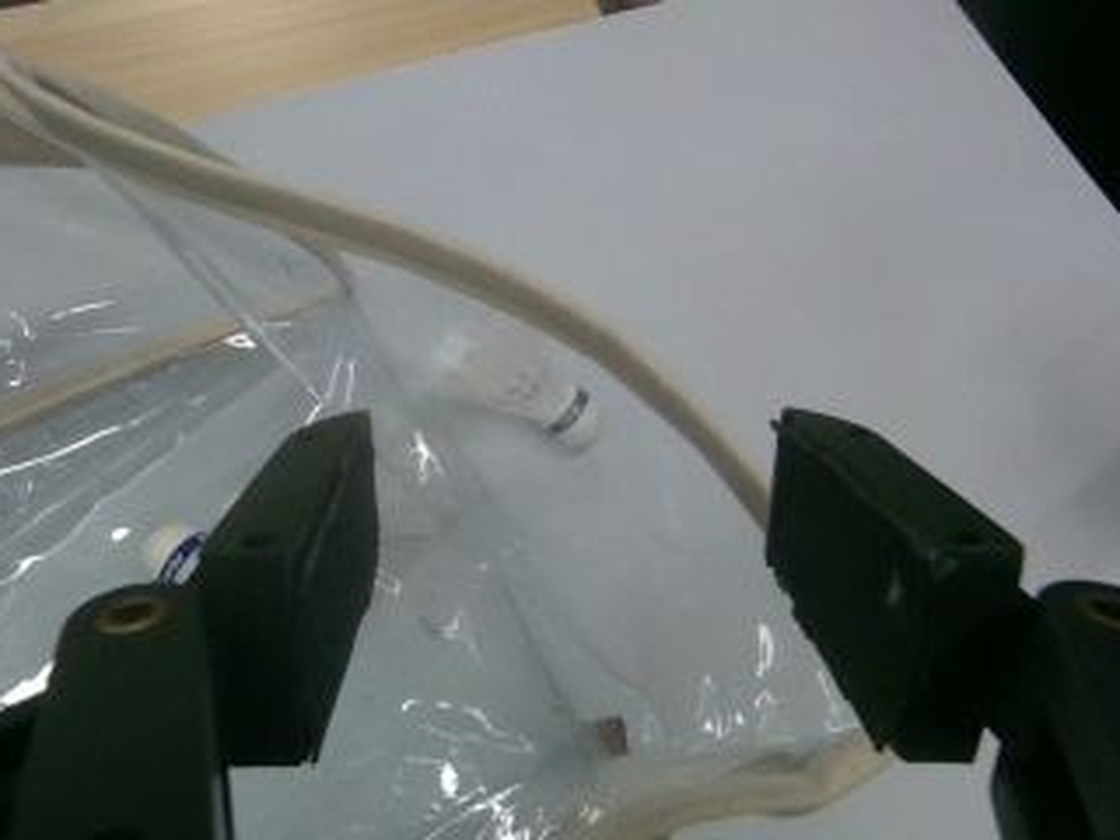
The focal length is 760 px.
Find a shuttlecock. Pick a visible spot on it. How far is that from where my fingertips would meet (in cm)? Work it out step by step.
Where the fingertips would meet: at (566, 470), depth ≈ 11.4 cm
Shuttlecock: at (491, 372), depth ≈ 35.9 cm
Forward = object depth - fingertip depth = 35.9 - 11.4 = 24.5 cm
Right of the fingertips ≈ -1.4 cm
Down from the fingertips ≈ -3.0 cm
Distance = √(forward² + right² + down²) = √(24.5² + (-1.4)² + (-3.0)²) = 24.7 cm
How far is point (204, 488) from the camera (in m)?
0.309
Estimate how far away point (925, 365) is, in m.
0.435
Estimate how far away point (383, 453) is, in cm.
33.1
